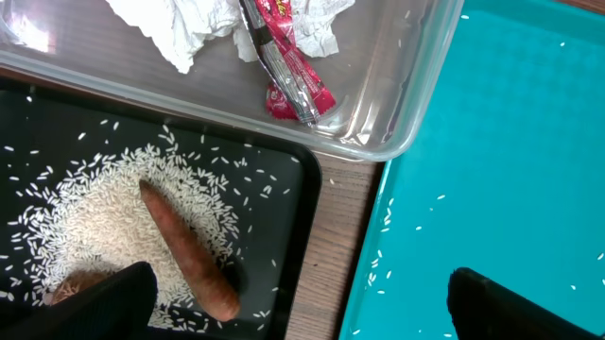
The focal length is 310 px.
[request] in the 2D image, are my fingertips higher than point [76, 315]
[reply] yes
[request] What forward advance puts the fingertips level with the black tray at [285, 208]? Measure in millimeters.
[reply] 144 millimeters
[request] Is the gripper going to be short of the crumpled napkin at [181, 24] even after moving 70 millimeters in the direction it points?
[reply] yes
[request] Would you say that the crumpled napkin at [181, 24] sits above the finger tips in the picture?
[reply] yes
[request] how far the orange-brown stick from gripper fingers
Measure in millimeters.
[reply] 163 millimeters
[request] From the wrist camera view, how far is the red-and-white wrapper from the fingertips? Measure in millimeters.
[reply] 144 millimeters
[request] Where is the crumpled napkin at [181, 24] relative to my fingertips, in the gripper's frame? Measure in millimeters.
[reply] left: 80 millimeters, up: 71 millimeters, forward: 150 millimeters
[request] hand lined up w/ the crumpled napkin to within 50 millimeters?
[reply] no
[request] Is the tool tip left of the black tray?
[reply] no
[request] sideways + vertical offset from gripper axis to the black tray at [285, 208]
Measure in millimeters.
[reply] left: 15 millimeters, down: 67 millimeters
